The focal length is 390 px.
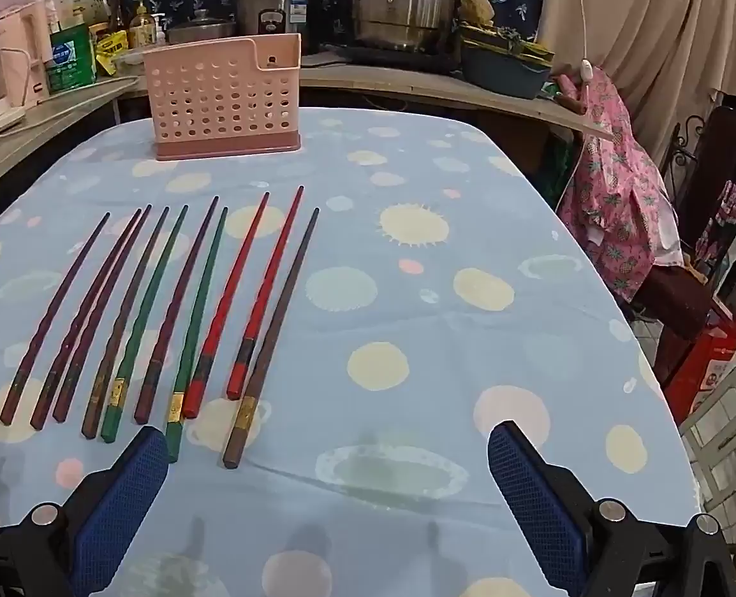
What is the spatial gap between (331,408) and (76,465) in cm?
14.5

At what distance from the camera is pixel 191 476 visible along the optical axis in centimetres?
16.3

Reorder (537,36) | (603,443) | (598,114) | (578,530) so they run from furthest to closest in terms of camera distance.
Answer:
(537,36), (598,114), (603,443), (578,530)

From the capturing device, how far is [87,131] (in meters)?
0.542

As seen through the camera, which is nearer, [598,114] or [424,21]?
[424,21]

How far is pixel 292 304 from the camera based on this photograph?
259mm

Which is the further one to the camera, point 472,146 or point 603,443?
point 472,146

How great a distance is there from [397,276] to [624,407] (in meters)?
0.188

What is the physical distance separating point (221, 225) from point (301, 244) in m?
0.076

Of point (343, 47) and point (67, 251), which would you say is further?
point (343, 47)

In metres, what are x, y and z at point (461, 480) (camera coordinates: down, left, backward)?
(0.089, -0.048, -0.177)

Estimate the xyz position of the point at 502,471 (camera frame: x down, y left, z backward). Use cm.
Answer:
(5.0, -4.1, -10.3)

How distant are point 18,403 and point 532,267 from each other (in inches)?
15.66

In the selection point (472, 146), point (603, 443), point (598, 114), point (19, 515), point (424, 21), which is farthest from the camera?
point (598, 114)

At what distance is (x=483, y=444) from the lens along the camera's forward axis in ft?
0.635

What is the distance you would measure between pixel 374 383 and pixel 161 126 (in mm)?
410

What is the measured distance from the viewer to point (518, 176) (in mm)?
467

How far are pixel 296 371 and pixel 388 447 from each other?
0.224ft

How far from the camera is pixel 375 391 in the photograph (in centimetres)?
21.3

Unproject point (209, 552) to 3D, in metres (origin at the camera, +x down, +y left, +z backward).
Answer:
(0.111, 0.067, -0.136)

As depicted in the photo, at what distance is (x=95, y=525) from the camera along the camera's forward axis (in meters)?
0.056

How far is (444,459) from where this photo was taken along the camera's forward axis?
185 millimetres

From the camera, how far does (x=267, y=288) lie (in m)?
0.264
